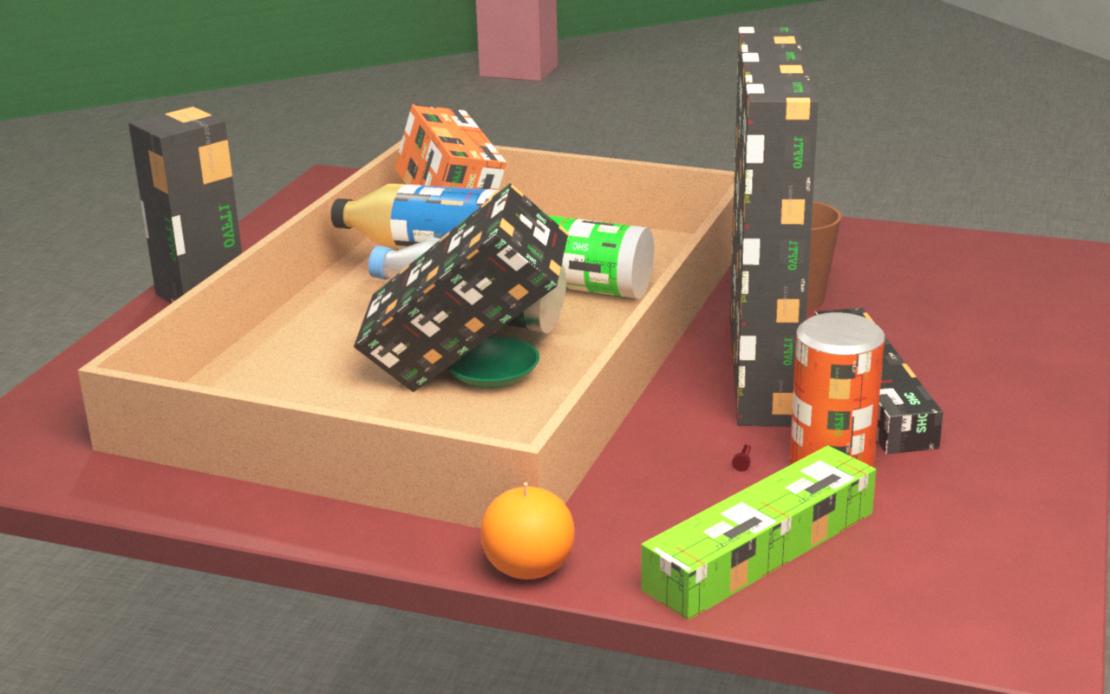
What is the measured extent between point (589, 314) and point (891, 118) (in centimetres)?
285.3

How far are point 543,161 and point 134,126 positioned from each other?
445mm

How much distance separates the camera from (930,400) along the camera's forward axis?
1.226 metres

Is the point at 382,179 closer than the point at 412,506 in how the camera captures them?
No

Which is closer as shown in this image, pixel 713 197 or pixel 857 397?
pixel 857 397

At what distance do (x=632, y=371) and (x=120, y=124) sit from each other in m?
3.265

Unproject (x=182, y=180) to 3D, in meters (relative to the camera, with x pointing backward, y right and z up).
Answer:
(-1.435, -0.353, 0.158)

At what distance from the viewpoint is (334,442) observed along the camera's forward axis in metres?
1.156

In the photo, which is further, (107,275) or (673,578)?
(107,275)

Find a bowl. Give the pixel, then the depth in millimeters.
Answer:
[496, 363], 1364 millimeters

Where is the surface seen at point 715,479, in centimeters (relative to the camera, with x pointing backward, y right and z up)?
(-119.4, 12.7, -10.4)

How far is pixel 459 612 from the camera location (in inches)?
42.58

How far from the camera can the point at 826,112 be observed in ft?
13.671

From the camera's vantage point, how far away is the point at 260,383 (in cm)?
134.9

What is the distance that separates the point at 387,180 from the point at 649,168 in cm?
29.0

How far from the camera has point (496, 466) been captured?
1109 millimetres

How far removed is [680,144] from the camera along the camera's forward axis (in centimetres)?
396.2

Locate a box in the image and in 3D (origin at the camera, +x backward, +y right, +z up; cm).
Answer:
[755,531], at (-105.6, 14.0, -12.8)

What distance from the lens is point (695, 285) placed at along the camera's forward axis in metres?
1.439
